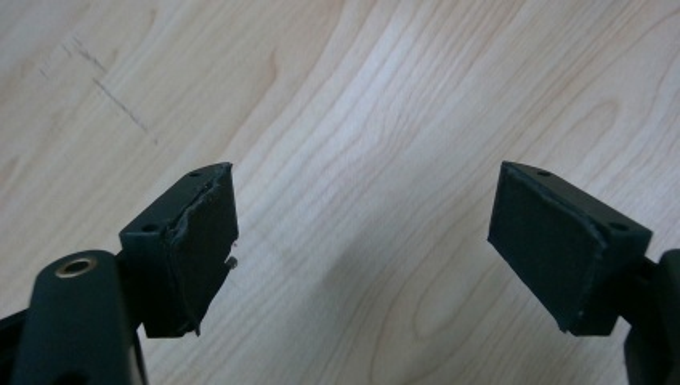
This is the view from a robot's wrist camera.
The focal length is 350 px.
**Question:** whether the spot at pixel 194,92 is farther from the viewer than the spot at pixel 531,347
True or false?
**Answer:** true

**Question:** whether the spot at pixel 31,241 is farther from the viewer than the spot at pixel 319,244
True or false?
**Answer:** true

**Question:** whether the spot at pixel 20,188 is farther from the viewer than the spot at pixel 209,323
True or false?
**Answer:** true

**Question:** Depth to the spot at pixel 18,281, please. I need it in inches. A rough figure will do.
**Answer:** 7

